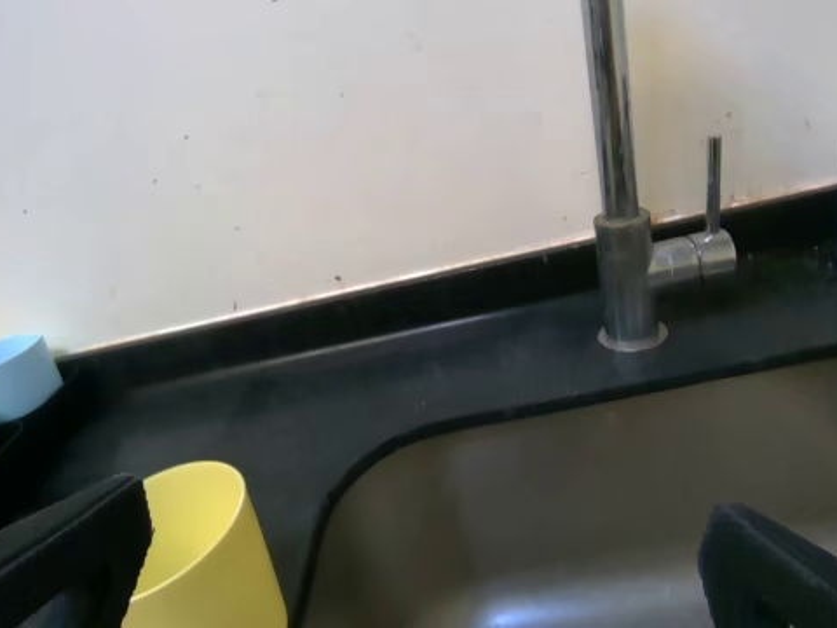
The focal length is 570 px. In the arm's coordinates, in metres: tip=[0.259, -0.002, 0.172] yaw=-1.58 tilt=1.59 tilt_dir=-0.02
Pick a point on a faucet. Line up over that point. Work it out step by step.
Faucet: at (619, 192)
Spot straight below the gripper: below the picture
Error right in the picture ≈ 0.118 m
Error up in the picture ≈ 0.322 m
Picture right, in the arm's axes = (cos(yaw), sin(yaw)) = (cos(-1.58), sin(-1.58)) = (-0.009, -1.000)
Picture up, in the arm's axes = (-sin(yaw), cos(yaw)) = (1.000, -0.009)
Move = error right × picture right + error up × picture up = 0.118 × (-0.009, -1.000) + 0.322 × (1.000, -0.009) = (0.321, -0.121) m
Goal = tip + move = (0.259, -0.002) + (0.321, -0.121) = (0.580, -0.123) m
Length of the move = √(0.321² + (-0.121)²) = 0.343 m
Lined up already (within 0.02 m)? 0.343 ≥ 0.02, so no
